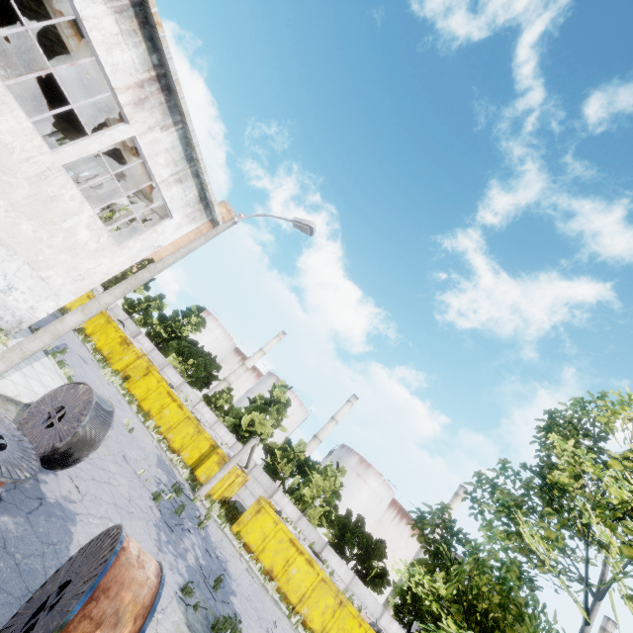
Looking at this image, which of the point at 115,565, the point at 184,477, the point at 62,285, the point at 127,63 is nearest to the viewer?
the point at 115,565

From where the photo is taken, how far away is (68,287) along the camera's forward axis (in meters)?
12.7

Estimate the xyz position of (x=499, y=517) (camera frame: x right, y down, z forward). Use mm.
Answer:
(4468, 4901, 7707)

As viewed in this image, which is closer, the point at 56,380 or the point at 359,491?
the point at 56,380

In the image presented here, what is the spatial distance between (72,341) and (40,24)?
790 inches

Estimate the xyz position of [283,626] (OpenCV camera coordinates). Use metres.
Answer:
(-1.58, 14.79, 15.10)

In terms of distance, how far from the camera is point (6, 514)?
242 inches

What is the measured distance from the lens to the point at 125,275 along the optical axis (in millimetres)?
38406

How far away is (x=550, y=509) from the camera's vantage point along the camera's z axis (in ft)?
21.4

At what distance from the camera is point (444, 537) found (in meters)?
6.08

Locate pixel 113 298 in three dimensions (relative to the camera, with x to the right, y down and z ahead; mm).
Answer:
(-5960, -537, 9281)

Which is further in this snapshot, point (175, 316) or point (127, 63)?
point (175, 316)

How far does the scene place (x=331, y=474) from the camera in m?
30.7

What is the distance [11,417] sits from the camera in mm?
8805

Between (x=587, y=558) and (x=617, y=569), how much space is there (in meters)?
0.57

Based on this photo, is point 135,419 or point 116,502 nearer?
point 116,502

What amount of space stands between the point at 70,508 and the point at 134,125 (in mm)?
11985

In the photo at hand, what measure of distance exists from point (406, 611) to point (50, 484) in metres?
30.8

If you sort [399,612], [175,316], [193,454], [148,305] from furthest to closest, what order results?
[148,305]
[175,316]
[399,612]
[193,454]

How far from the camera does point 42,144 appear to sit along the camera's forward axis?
31.6 feet

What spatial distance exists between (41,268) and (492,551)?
1577 cm

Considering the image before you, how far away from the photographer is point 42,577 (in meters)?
5.78

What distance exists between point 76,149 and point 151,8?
480 centimetres
